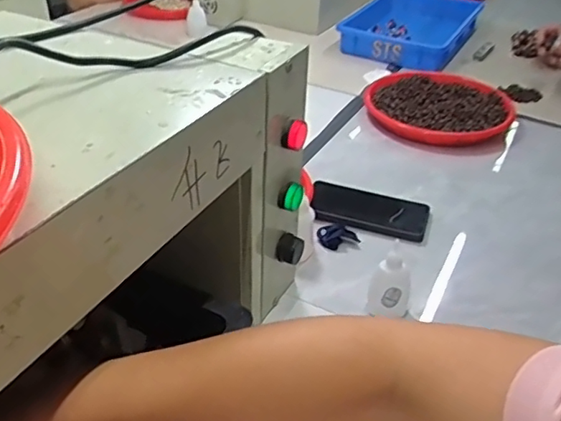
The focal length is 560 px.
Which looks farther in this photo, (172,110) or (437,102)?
(437,102)

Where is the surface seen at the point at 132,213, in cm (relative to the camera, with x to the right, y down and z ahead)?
(-8.7, 0.2, 32.8)

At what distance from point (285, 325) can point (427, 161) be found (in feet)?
2.023

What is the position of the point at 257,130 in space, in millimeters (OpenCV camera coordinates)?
(-18, -64, 450)

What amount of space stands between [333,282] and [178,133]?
358mm

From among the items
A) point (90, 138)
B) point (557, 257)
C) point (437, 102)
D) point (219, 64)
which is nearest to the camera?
point (90, 138)

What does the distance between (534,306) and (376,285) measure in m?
0.185

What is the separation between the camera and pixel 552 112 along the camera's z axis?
1.027m

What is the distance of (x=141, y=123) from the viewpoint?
35.7 cm

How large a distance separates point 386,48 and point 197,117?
929 mm

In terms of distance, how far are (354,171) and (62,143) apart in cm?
58.5

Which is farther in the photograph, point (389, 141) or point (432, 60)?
point (432, 60)

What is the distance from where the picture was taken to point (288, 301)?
0.630 m

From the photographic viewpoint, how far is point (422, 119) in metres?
0.972

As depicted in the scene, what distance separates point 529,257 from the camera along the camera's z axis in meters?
0.691

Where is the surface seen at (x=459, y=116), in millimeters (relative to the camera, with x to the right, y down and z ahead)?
(311, -163, 970)

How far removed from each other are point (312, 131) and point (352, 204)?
403 millimetres

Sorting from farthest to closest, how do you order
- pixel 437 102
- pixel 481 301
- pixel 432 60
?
pixel 432 60 > pixel 437 102 > pixel 481 301

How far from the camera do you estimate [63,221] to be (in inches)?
11.14

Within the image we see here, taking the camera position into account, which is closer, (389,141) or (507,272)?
(507,272)

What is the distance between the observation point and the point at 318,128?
1.143 m

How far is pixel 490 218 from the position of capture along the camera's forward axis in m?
0.764

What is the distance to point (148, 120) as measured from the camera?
0.360 m
